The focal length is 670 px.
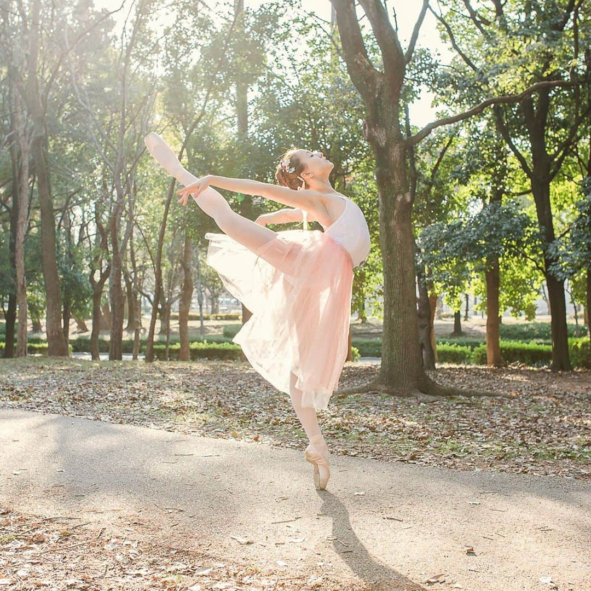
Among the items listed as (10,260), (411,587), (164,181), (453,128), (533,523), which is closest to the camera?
(411,587)

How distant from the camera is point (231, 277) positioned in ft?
16.8

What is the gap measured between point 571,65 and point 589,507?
10845 mm

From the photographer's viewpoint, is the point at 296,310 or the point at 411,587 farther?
the point at 296,310

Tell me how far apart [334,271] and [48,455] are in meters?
3.00

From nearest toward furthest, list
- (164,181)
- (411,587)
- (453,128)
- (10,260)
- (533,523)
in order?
(411,587), (533,523), (453,128), (10,260), (164,181)

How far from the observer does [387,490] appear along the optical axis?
468cm

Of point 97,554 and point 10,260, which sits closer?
point 97,554

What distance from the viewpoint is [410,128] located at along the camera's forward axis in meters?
18.0

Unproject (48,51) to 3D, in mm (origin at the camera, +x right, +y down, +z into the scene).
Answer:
(-7711, -7626, 21078)

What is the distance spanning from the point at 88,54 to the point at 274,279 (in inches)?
736

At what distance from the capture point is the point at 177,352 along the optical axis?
29047 mm

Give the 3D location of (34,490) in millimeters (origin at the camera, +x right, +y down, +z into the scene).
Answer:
(-1814, 1357, 4688)

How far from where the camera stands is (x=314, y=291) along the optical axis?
4.59 m

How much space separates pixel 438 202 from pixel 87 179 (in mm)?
12667

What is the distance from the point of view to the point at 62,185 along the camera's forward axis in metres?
25.5

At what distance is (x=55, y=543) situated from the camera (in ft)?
12.2

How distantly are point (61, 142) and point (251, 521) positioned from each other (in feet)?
74.2

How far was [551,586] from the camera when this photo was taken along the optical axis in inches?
122

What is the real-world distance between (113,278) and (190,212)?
3.80m

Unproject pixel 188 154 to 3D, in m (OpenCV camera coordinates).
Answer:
(-3.12, -4.12, 19.64)

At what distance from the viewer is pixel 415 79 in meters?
15.9

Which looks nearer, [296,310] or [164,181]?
[296,310]
